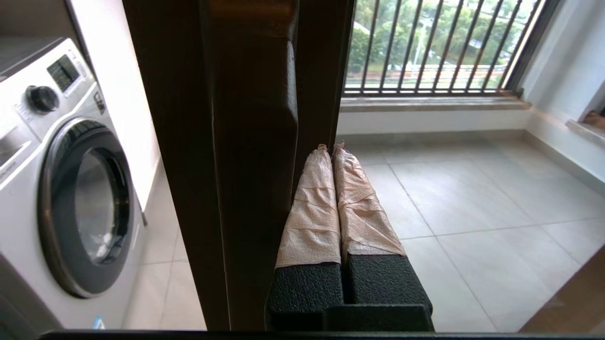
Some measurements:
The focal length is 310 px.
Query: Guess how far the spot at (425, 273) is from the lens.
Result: 46.5 in
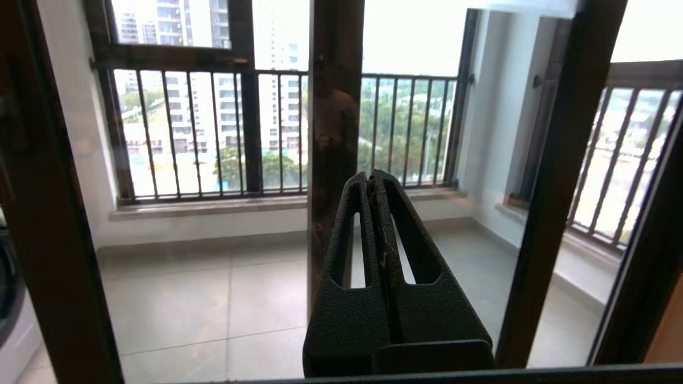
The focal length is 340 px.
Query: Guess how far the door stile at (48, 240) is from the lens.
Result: 18.1 in
